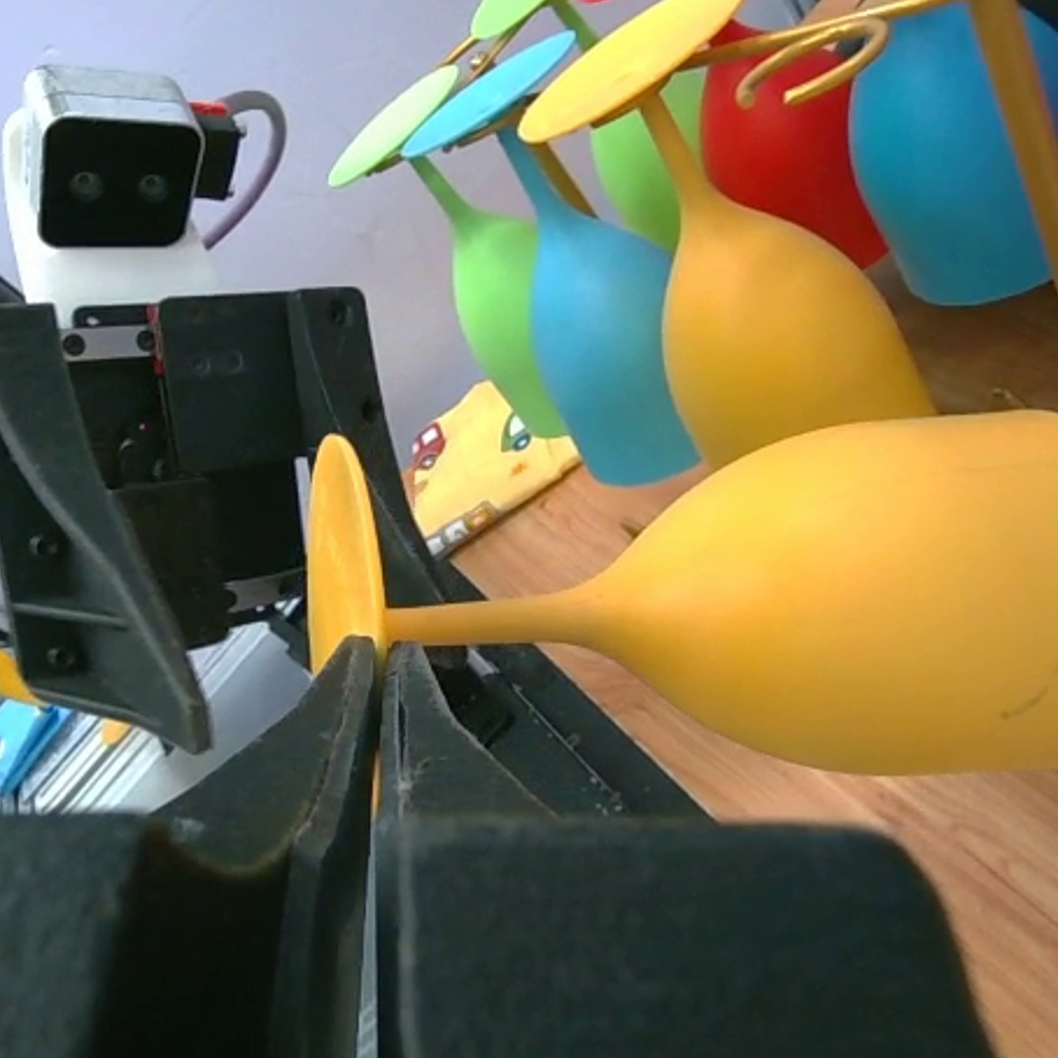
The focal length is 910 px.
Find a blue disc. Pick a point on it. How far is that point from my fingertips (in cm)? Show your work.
Where the fingertips would meet: pixel (382, 661), depth: about 14.9 cm
Blue disc: pixel (492, 94), depth: about 32.8 cm
Ahead = object depth - fingertip depth = 32.8 - 14.9 = 17.9 cm
Right of the fingertips: about 3.2 cm
Down from the fingertips: about -18.3 cm
Distance = sqrt(ahead^2 + right^2 + down^2) = sqrt(17.9^2 + 3.2^2 + (-18.3)^2) = 25.8 cm
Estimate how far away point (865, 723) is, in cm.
17.0
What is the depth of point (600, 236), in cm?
36.0
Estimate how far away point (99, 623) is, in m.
0.220
